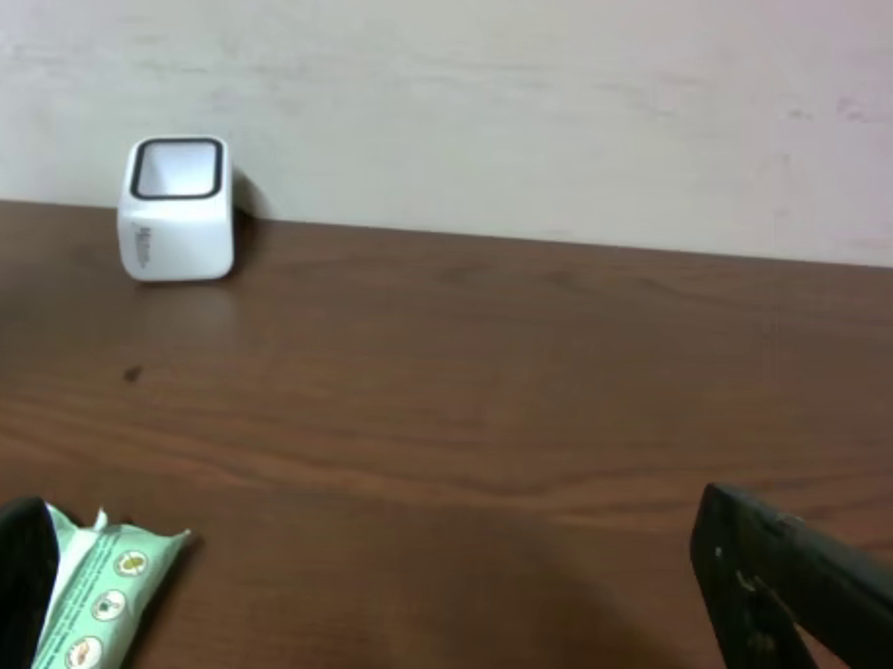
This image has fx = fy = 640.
The true width of the white barcode scanner is 8.5 cm.
The actual distance between the white barcode scanner @ (176, 209) and the green packet @ (116, 564) is close to 29.8 cm.
Between the green packet and the white barcode scanner, the one that comes first in depth is the green packet.
